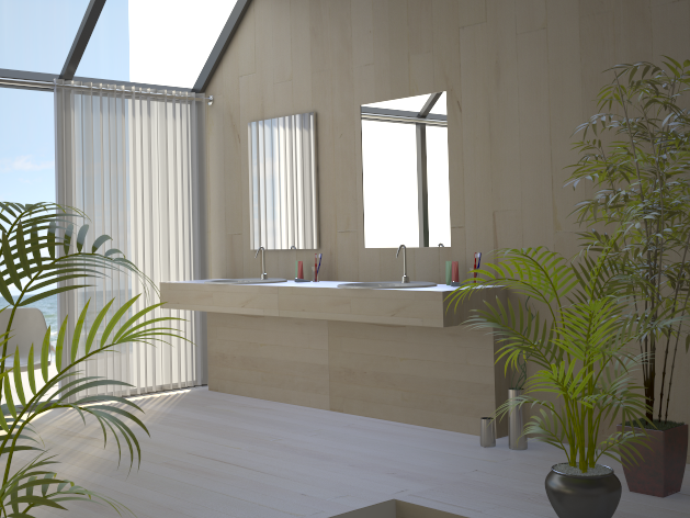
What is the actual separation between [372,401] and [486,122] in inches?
68.0

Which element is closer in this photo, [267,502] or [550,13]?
[267,502]

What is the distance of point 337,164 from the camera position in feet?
19.8

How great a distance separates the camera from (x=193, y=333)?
22.4 ft

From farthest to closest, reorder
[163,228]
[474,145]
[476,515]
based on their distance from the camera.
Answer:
[163,228], [474,145], [476,515]

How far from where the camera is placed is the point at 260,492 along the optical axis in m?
4.07

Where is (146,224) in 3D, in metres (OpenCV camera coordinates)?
(-1.35, -0.23, 6.54)

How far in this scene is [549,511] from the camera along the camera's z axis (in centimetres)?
379

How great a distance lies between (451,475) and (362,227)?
1953 millimetres

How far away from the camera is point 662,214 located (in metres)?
3.89

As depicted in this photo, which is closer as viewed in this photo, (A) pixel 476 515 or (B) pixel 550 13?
(A) pixel 476 515

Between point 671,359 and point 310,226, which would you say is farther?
point 310,226

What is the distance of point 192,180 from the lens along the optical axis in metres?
6.80

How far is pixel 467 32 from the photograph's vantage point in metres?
5.30

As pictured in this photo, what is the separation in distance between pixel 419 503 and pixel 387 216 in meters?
2.21

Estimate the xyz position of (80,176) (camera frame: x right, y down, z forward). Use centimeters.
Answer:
(-171, -53, 614)

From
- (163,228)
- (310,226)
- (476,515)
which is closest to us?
(476,515)

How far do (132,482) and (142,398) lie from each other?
7.43 ft

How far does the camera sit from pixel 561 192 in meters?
4.94

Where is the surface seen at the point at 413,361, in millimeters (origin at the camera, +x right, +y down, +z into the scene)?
(372, 566, 5481)

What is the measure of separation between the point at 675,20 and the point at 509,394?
1.91 metres

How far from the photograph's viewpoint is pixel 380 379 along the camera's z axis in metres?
5.66

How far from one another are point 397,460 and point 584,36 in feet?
7.33
